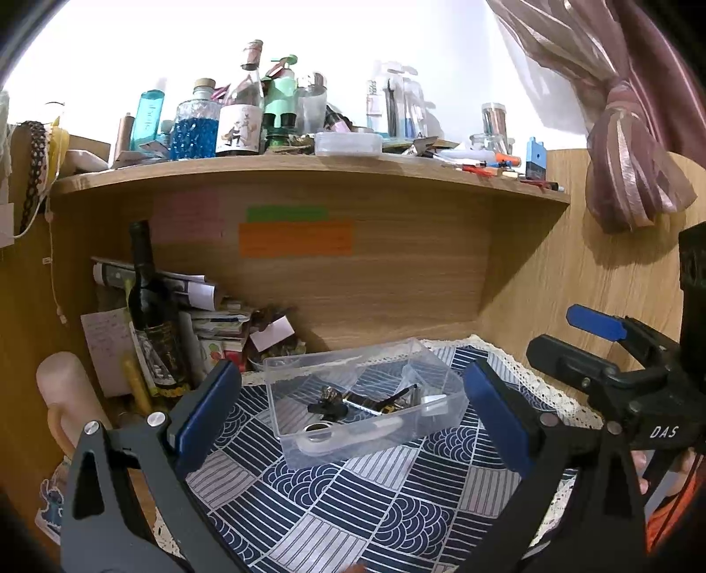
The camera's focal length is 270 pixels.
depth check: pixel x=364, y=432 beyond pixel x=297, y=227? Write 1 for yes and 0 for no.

0

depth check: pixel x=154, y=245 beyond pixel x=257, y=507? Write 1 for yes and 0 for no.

1

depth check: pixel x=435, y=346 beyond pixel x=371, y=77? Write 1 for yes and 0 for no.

1

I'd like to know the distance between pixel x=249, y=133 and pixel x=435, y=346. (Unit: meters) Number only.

0.491

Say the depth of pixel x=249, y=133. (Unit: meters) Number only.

0.243

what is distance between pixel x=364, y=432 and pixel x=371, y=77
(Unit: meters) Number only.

0.536

